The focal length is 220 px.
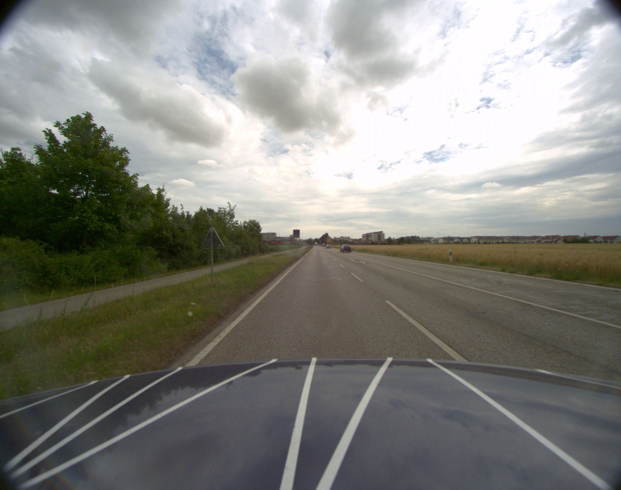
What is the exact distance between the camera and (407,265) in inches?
605

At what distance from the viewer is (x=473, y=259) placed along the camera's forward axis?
14679 mm

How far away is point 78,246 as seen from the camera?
1223cm

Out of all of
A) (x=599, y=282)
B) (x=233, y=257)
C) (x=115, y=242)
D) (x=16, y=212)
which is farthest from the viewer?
(x=233, y=257)

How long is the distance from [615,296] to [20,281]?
1914cm

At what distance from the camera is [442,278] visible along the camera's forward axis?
9.84 m

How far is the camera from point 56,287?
867 cm

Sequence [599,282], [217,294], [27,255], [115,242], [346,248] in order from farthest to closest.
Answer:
1. [346,248]
2. [115,242]
3. [27,255]
4. [599,282]
5. [217,294]

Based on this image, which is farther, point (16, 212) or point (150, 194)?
point (150, 194)

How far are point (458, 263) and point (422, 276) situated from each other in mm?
6395

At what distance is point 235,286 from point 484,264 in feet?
45.9

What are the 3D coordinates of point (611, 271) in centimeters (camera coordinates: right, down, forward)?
(1068, 94, 770)

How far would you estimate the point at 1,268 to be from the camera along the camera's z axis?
6.88m

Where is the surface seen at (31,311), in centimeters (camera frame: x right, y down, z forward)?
(-787, 190, 648)

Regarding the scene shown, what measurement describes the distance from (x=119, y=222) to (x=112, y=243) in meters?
2.11

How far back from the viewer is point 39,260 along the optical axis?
8524mm

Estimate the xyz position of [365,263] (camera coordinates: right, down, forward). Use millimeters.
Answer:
(4542, 1510, 18322)

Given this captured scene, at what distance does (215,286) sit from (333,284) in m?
4.47

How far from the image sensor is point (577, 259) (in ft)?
31.2

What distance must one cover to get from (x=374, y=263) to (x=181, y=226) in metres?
15.3

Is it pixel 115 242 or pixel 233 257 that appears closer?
pixel 115 242

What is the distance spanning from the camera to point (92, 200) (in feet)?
40.0

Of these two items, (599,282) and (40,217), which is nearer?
(599,282)
